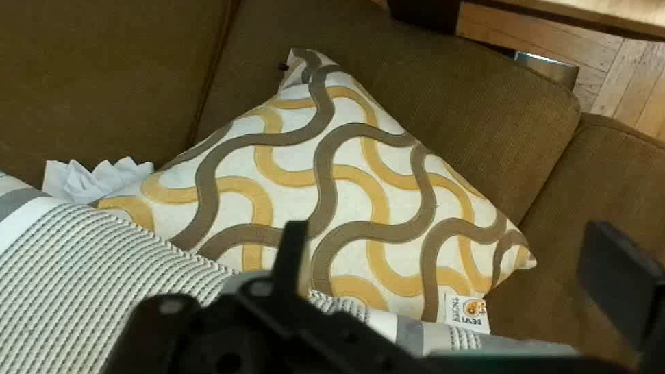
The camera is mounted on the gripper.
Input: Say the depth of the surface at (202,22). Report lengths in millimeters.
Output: 791
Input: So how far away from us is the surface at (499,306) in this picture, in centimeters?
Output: 75.7
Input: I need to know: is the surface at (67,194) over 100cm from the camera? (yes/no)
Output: no
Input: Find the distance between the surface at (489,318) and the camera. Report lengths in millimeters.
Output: 761
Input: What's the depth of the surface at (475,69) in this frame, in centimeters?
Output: 71.9
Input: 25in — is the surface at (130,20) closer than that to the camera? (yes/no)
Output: no
